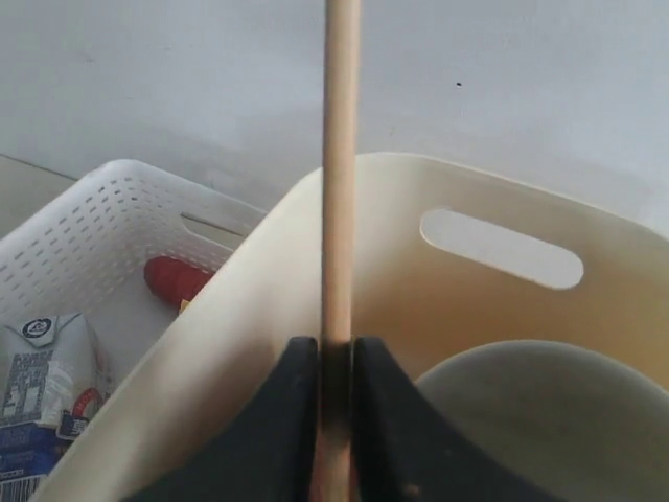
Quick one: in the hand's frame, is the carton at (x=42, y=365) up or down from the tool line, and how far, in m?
It's 0.084 meters down.

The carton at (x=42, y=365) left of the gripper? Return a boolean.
True

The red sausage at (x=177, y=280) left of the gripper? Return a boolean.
True

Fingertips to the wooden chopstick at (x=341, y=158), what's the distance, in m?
That's about 0.053 meters.

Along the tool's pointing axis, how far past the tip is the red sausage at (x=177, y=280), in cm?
Roughly 20.5 centimeters ahead of the tips.

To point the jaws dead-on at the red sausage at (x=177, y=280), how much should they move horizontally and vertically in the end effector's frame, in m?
It's 0.100 meters left and 0.075 meters down.

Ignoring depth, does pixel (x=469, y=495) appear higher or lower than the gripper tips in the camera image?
Pixel (x=469, y=495) is lower in the camera image.

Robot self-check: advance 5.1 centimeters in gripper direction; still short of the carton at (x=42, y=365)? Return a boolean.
True

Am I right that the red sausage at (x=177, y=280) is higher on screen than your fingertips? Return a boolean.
True.

